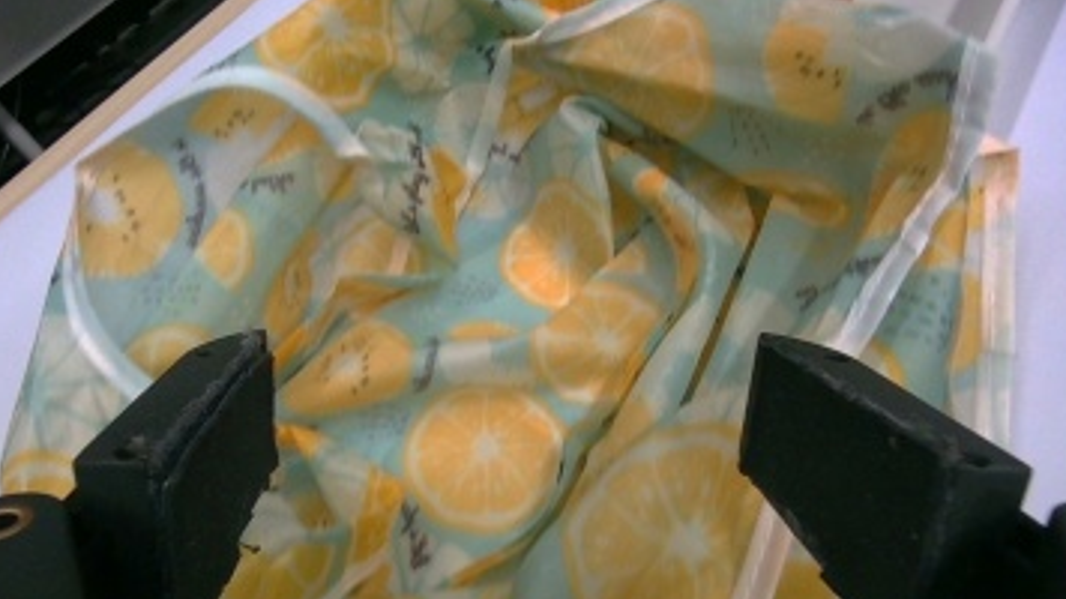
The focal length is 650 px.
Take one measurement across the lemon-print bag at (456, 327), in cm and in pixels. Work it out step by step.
Actual size: about 26.1 cm
Endpoints: (40, 327), (1007, 327)
Size in the image = 1007 - 40 = 967 px
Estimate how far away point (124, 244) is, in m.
0.20
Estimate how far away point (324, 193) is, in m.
0.21
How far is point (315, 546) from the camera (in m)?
0.15
